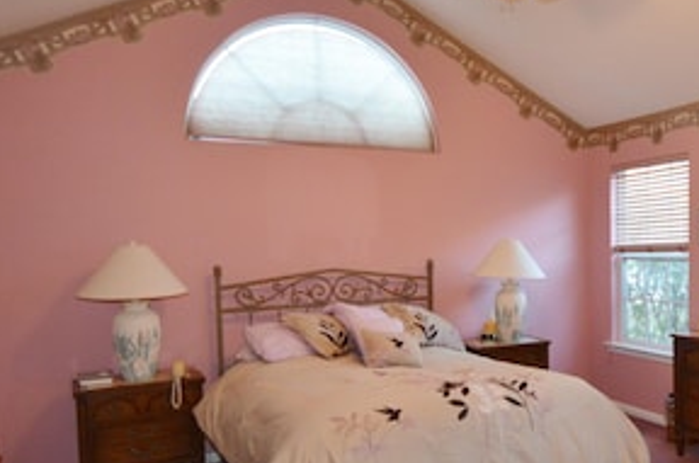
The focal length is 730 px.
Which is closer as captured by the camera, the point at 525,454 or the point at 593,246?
the point at 525,454

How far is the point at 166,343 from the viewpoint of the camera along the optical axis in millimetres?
4938

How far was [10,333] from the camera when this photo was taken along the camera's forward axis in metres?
4.72

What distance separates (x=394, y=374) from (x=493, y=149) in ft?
8.41

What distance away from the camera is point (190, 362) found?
4.99m

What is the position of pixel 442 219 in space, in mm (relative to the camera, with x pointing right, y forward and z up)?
(733, 5578, 87)

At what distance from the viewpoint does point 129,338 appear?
4.47 meters

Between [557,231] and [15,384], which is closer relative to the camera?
[15,384]

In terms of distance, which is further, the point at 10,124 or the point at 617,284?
the point at 617,284

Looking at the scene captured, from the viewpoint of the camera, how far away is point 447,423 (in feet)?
10.2

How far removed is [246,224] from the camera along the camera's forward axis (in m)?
5.15

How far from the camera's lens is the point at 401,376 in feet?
12.2

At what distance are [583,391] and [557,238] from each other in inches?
105

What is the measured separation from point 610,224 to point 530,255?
785mm

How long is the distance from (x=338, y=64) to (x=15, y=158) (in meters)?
2.12

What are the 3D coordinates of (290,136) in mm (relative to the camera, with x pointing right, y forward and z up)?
(-366, 5302, 638)

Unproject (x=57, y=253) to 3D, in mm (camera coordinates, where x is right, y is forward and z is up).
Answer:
(-1677, 4801, -152)

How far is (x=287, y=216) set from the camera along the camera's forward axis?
206 inches

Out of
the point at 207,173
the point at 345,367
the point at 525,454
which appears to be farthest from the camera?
the point at 207,173

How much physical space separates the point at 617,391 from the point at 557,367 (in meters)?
0.54

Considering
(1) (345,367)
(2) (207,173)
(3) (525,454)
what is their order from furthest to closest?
(2) (207,173), (1) (345,367), (3) (525,454)

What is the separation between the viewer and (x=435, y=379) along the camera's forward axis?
3.59 m

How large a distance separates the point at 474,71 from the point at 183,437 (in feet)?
11.1
